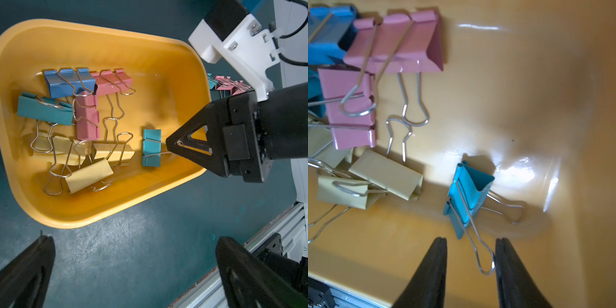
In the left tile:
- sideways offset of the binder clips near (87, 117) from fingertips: Left by 5.5 centimetres.
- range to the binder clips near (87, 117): 19.5 centimetres.
